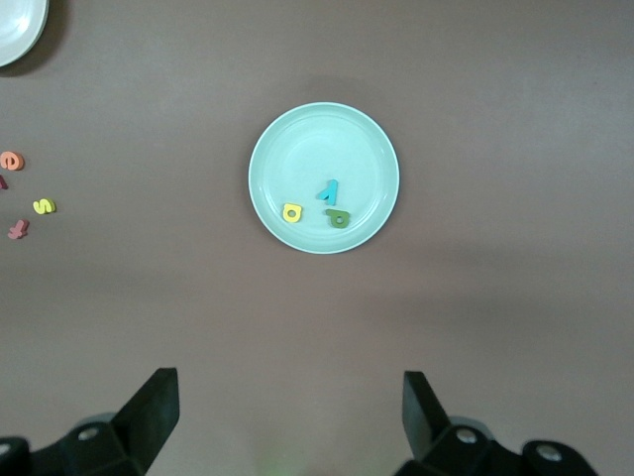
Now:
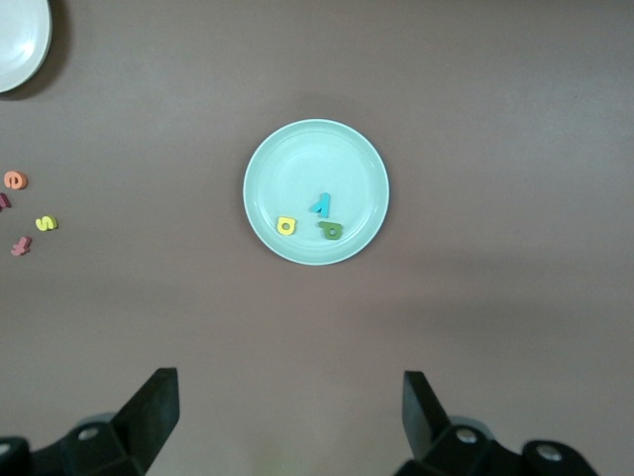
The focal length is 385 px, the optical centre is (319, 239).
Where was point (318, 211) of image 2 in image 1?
[325, 198]
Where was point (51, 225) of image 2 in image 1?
[49, 208]
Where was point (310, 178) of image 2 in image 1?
[318, 164]
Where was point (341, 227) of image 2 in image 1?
[348, 215]
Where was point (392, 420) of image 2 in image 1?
[396, 412]
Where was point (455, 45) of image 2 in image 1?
[471, 26]
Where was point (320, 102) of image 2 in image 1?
[329, 85]
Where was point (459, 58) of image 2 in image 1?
[475, 40]
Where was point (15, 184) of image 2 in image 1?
[11, 165]
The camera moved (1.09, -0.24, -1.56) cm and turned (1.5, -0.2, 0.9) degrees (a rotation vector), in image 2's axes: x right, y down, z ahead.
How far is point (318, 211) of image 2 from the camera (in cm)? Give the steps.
In image 1: (325, 198)
Lens distortion: small
Without the rotation = (325, 198) rotated by (-1.5, 0.2, -0.9) degrees = (326, 208)
Shift in x = 326 - 318 = 8 px, too small to triangulate
Depth by eye ≈ 54.7 cm
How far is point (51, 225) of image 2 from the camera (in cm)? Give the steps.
In image 1: (49, 208)
Lens distortion: small
Without the rotation = (49, 208) rotated by (-1.5, 0.2, -0.9) degrees = (51, 222)
Shift in y = 222 - 225 = -3 px, too small to triangulate
Depth by eye ≈ 55.6 cm
